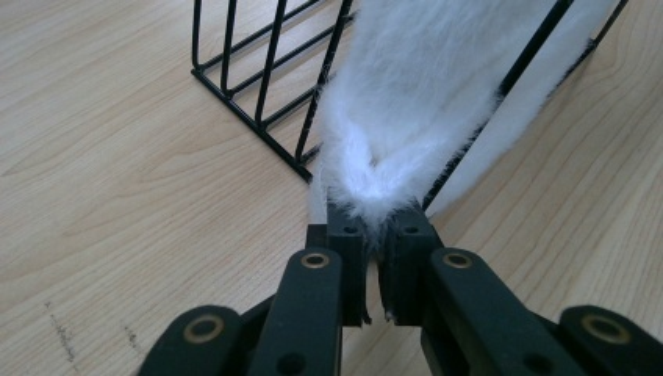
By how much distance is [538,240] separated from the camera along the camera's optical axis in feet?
0.500

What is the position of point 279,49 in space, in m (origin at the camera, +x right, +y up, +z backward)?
(-0.033, 0.088, -0.214)

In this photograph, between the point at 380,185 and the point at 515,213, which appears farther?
the point at 515,213

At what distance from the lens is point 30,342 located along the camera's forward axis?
13.6 centimetres

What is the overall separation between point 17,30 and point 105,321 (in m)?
0.223

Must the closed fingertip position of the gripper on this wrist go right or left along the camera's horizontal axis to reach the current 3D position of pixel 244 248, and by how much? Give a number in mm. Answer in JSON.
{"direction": "left", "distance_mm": 49}

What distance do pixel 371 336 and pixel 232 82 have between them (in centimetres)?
15.9

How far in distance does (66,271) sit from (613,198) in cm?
25.6

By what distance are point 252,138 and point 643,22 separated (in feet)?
0.862

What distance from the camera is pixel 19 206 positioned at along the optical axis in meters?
0.166

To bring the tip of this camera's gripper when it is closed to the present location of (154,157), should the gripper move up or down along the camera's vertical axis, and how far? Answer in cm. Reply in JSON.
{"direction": "up", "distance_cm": 2.4}

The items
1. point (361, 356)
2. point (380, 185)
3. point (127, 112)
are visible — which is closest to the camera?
point (380, 185)

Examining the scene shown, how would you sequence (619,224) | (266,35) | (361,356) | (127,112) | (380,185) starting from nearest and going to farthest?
1. (380,185)
2. (361,356)
3. (619,224)
4. (127,112)
5. (266,35)

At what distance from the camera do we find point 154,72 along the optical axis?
0.209 meters

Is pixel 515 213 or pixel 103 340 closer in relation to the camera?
pixel 103 340

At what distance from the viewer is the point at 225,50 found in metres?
0.189

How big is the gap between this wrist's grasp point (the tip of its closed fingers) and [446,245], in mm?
60

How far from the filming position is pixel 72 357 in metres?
0.133

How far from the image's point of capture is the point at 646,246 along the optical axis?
15.0 centimetres

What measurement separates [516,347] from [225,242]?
0.131m

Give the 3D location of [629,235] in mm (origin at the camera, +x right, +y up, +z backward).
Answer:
(135, -21, -153)

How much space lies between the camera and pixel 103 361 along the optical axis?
13.3cm

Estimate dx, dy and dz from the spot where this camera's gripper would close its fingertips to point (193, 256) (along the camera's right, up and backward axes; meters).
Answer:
(-0.072, -0.023, -0.038)

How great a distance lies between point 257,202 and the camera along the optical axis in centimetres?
16.4

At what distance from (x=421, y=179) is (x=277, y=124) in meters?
0.113

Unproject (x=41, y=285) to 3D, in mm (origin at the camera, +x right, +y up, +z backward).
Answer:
(-127, -42, -147)
